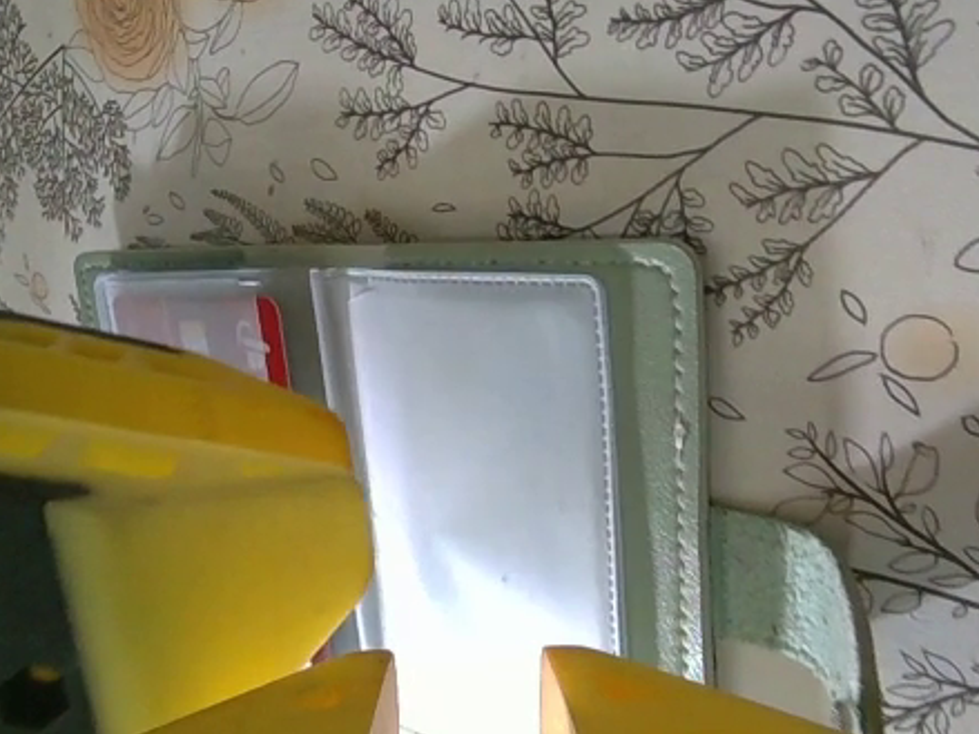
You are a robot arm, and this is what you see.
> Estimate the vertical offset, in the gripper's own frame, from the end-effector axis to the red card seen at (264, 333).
4mm up
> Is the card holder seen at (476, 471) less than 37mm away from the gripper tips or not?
no
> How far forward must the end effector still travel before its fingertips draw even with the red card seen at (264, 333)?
87mm
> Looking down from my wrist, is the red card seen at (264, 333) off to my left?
yes
